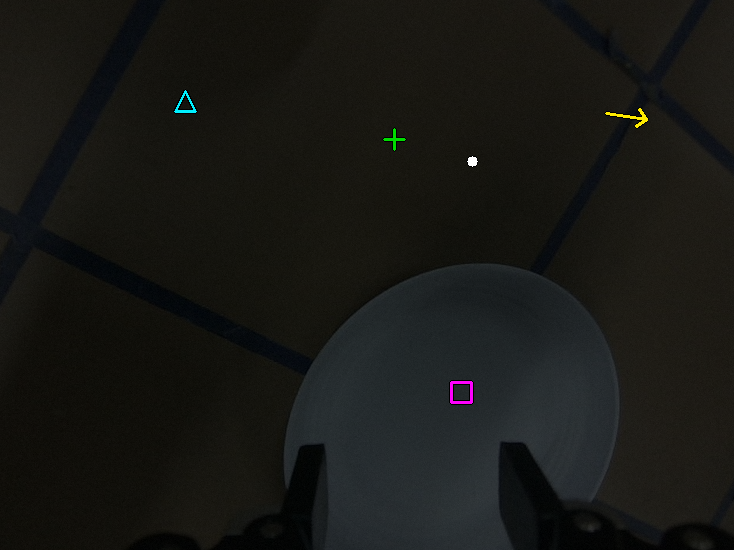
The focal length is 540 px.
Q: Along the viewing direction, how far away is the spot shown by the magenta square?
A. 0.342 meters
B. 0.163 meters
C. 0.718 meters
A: A. 0.342 meters
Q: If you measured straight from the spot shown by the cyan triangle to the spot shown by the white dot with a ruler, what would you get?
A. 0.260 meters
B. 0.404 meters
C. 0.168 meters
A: C. 0.168 meters
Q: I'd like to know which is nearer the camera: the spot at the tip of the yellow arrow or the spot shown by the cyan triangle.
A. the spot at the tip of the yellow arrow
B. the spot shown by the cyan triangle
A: B. the spot shown by the cyan triangle
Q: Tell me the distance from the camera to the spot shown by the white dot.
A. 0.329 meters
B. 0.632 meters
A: A. 0.329 meters
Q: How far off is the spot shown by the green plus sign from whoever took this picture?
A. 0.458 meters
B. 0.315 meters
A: B. 0.315 meters
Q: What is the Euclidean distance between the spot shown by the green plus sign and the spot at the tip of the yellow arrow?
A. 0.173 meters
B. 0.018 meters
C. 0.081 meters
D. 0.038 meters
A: A. 0.173 meters
